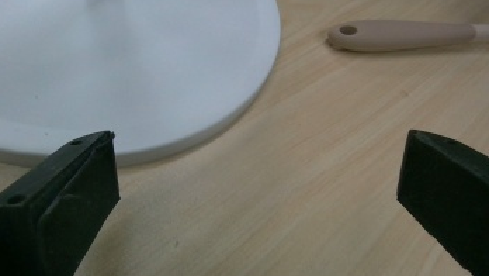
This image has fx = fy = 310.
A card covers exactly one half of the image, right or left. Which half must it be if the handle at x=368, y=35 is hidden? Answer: right
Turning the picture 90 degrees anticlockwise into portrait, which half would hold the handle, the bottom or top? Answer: top
